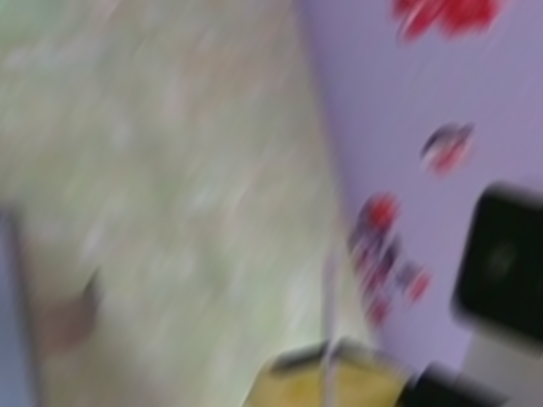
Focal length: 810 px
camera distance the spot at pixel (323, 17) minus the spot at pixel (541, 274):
0.56 m
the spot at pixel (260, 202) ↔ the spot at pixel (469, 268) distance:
0.35 m
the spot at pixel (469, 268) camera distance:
0.23 m
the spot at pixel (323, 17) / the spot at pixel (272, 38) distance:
0.12 m
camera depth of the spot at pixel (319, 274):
0.64 m
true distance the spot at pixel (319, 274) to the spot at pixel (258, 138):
0.12 m
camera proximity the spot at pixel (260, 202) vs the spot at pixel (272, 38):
the spot at pixel (260, 202)
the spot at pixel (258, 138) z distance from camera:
0.60 m
